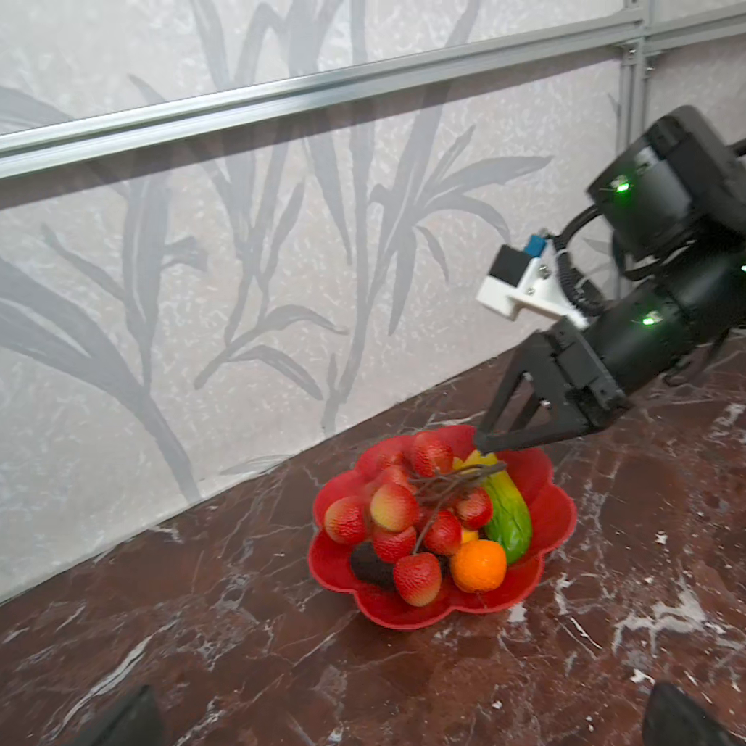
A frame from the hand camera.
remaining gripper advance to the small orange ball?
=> ~26.1 cm
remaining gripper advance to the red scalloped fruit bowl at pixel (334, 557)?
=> ~31.0 cm
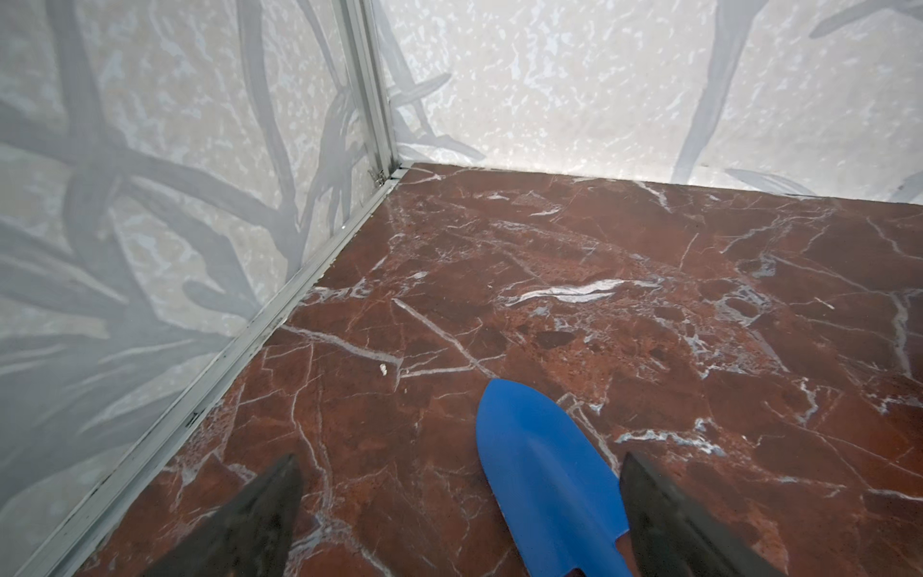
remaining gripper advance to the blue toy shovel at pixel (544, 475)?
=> ~4.7 cm
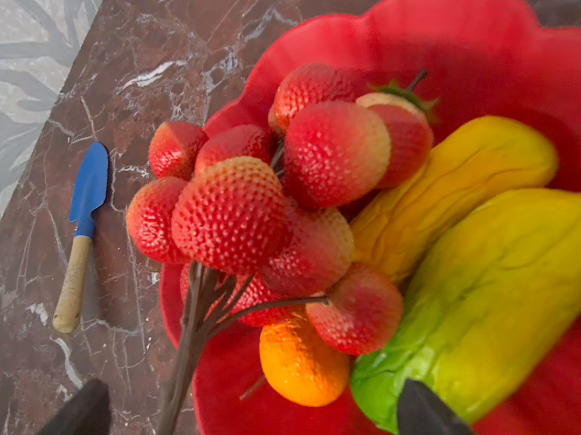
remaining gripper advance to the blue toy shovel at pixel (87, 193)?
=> ~31.1 cm
